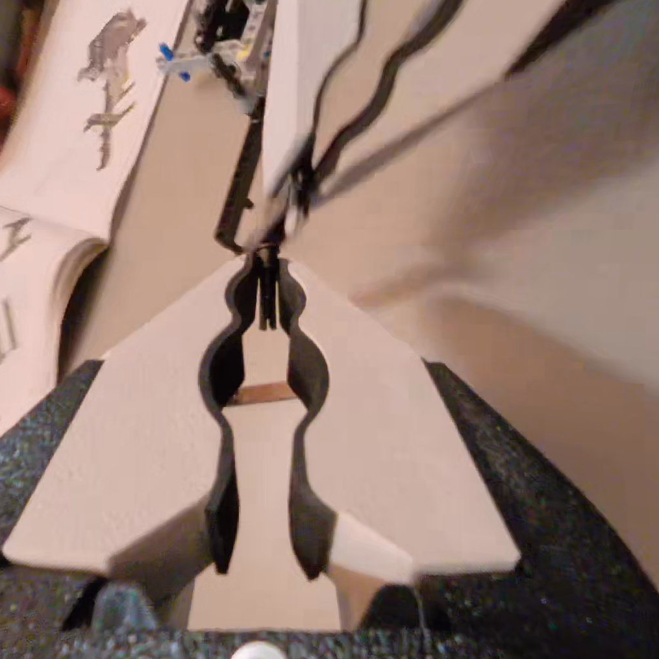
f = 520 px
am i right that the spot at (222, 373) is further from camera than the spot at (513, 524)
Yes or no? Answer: Yes
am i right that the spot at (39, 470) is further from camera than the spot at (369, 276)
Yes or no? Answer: No
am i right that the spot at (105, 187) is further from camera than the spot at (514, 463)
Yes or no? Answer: Yes
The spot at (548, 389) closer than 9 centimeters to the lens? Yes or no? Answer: No
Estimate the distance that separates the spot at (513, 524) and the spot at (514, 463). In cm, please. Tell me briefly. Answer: Around 1.1 centimeters.
